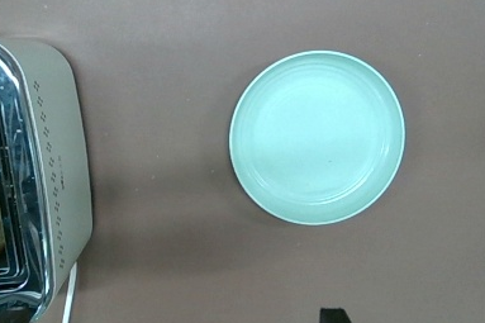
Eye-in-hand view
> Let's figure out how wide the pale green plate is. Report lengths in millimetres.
The pale green plate is roughly 199 mm across.
